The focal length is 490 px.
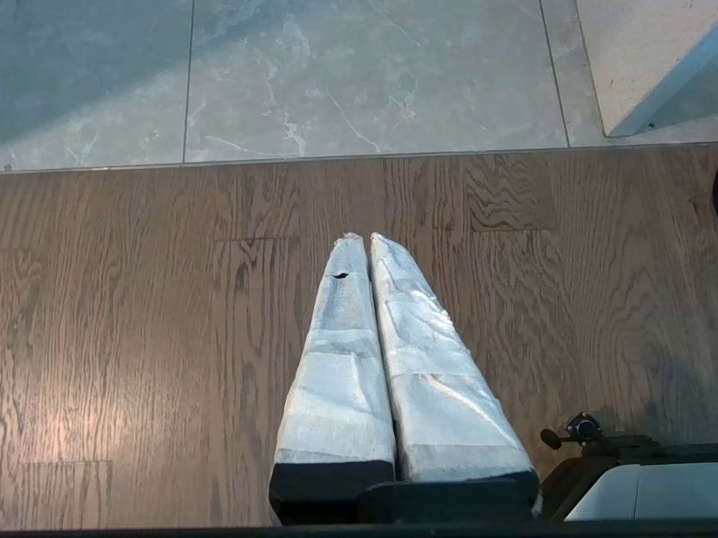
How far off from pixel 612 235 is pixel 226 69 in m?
0.69

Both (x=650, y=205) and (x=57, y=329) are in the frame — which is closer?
(x=57, y=329)

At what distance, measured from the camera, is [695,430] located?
0.70 m

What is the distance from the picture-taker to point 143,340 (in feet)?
2.24

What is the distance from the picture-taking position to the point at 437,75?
845mm

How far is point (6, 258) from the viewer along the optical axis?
706 mm

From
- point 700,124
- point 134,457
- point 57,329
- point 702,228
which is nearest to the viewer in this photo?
point 134,457

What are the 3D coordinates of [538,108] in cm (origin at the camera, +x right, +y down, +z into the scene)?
(29.4, -26.5, 83.3)

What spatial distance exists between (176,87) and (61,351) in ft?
1.54

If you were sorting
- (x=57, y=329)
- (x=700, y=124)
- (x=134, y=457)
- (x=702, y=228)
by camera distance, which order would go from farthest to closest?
(x=700, y=124) → (x=702, y=228) → (x=57, y=329) → (x=134, y=457)

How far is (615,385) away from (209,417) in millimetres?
571

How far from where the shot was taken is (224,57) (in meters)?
0.84

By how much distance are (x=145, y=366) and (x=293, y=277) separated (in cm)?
24.8

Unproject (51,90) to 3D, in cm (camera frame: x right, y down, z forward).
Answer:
(-53.2, -30.7, 79.9)

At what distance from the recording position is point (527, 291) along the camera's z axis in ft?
2.43

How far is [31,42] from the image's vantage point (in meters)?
0.83

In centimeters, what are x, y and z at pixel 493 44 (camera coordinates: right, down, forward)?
(23.0, -39.0, 86.9)

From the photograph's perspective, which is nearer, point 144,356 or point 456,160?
point 144,356

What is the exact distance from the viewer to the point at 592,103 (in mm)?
841

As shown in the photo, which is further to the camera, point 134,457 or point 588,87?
point 588,87

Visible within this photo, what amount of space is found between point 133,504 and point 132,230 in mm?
394

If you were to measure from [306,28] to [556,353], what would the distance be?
682mm

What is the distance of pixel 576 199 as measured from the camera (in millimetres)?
788
